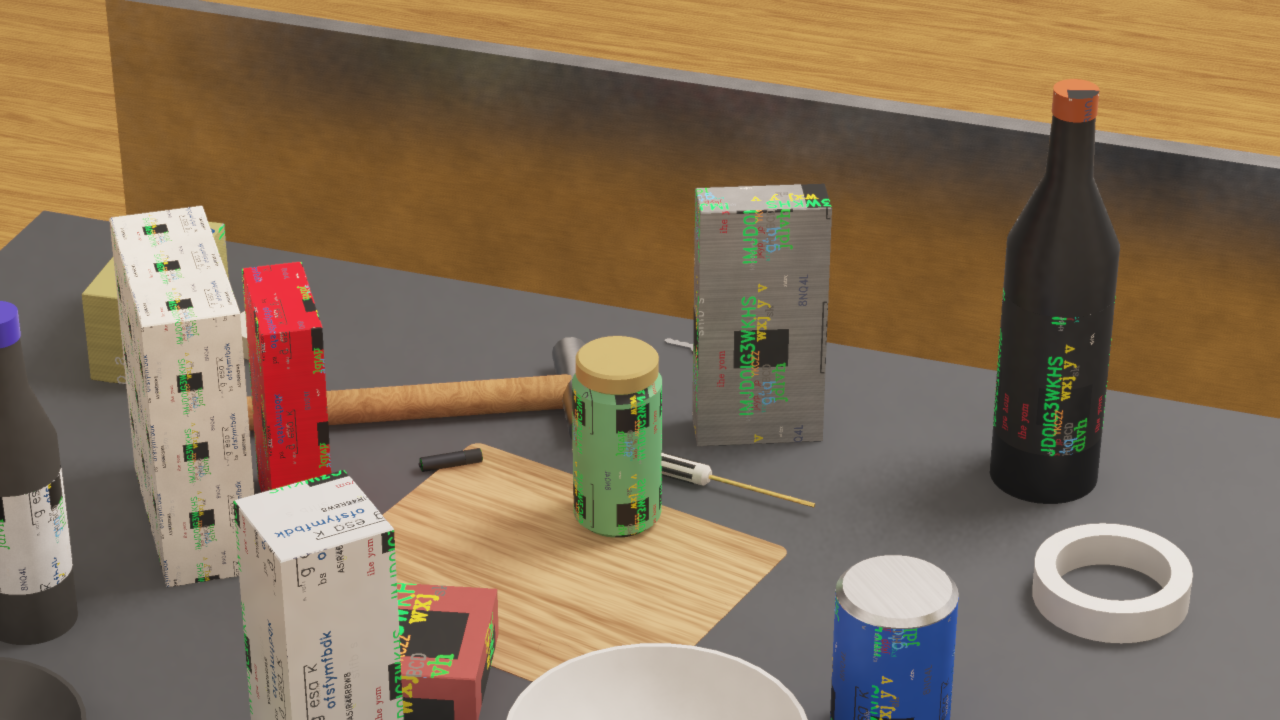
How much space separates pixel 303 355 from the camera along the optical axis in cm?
193.9

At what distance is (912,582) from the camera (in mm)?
1789

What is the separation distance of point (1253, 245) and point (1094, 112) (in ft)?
1.251

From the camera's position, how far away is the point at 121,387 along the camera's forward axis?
7.195ft

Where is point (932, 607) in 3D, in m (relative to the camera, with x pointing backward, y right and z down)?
(-1.767, 0.175, 0.148)

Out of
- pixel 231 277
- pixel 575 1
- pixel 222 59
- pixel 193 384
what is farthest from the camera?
pixel 575 1

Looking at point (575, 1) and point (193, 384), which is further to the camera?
point (575, 1)

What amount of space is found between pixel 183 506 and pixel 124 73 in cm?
69.4

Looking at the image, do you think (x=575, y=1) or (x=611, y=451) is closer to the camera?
(x=611, y=451)

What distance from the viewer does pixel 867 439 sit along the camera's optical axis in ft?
6.999

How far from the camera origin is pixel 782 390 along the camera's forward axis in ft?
6.907

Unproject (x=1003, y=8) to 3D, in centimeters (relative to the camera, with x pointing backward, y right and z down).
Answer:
(-445.5, 54.7, -52.9)

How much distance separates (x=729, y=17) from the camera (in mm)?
4425

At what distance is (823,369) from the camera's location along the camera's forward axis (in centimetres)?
209.9

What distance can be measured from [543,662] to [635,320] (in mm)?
444

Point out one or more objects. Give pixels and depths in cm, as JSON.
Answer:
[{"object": "can", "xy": [893, 641], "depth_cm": 176.1}]

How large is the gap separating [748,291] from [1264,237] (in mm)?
452

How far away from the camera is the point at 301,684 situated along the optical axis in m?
1.715
